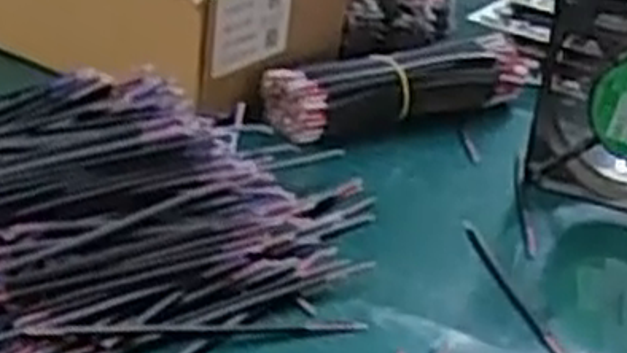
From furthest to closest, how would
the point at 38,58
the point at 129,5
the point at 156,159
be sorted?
the point at 38,58, the point at 129,5, the point at 156,159

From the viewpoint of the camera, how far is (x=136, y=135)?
1.914ft

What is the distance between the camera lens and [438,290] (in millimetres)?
580

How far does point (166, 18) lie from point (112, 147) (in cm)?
17.1

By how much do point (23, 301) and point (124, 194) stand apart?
0.084m

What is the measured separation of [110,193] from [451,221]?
0.626ft

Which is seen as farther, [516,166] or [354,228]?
[516,166]

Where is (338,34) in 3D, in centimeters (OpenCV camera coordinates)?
(1.7, -10.0, 85.2)

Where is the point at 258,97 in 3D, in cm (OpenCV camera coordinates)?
(-3.4, -4.9, 75.3)

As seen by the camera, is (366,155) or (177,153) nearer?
(177,153)

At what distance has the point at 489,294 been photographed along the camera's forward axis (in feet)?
1.910

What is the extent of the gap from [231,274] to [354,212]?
10.6 cm

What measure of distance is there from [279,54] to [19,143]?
0.257 metres

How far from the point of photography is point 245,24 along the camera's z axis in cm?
74.6

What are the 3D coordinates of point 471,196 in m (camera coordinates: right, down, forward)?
(0.088, 0.011, 0.672)

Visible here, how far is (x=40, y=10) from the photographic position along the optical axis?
0.783m

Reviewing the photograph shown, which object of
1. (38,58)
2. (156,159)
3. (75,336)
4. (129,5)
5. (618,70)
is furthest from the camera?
(38,58)

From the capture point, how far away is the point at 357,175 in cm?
67.9

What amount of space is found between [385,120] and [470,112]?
0.241 ft

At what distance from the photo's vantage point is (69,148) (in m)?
0.565

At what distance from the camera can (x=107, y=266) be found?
0.524 meters

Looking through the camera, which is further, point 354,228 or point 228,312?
point 354,228

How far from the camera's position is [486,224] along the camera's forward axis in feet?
2.121
